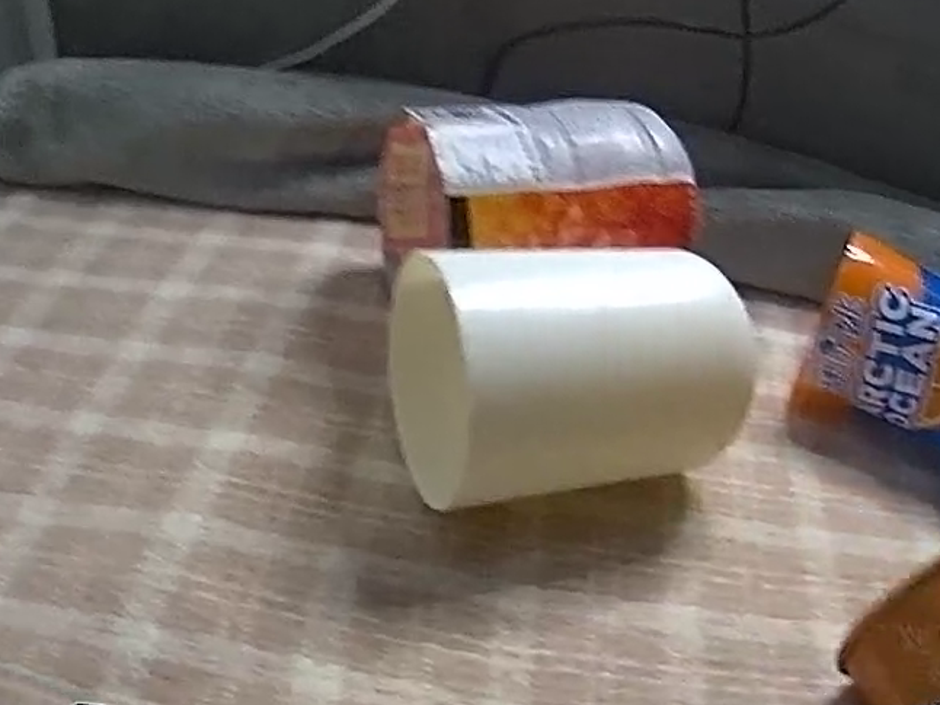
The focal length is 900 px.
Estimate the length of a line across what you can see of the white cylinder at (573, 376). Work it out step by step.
True span ≈ 6.6 cm
Edge pixels: (572, 249), (574, 488)
Span in the image = √((574 − 572)² + (488 − 249)²) = 239 px
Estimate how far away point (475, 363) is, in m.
0.217
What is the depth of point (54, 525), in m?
0.230
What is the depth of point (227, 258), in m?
0.335
